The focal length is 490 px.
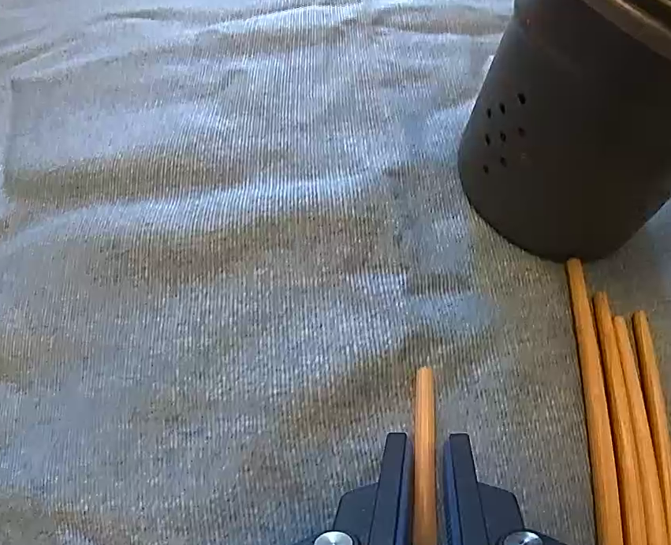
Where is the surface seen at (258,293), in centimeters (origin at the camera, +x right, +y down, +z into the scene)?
(-2.4, 0.6, 14.9)

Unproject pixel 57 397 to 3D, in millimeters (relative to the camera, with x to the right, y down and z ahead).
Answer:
(-90, 35, 131)

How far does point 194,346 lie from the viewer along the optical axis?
140 mm

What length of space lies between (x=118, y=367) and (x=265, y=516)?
0.062 metres

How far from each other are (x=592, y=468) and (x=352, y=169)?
0.426 ft

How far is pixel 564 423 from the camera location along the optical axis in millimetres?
129

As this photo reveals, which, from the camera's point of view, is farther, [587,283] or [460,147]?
[460,147]

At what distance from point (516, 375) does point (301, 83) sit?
5.80 inches

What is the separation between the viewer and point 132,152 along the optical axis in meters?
0.180

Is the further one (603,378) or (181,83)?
(181,83)

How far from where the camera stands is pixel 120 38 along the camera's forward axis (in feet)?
0.736

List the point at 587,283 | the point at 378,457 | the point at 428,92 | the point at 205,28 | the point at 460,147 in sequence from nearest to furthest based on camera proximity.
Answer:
the point at 378,457 → the point at 587,283 → the point at 460,147 → the point at 428,92 → the point at 205,28

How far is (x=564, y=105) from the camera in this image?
11.4 cm

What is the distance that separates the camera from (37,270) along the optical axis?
153 millimetres

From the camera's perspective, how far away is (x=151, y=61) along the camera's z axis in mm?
211

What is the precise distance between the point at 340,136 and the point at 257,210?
0.150 feet

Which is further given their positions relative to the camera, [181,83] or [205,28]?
[205,28]

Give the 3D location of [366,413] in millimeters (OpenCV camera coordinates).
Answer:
(8, 39, 131)

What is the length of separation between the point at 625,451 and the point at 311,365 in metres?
0.099

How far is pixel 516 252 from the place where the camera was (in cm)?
15.8

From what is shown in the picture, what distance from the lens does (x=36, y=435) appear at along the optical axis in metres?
0.125

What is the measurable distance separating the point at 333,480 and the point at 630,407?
0.314ft

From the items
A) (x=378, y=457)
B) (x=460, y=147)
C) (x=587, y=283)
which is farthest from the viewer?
(x=460, y=147)
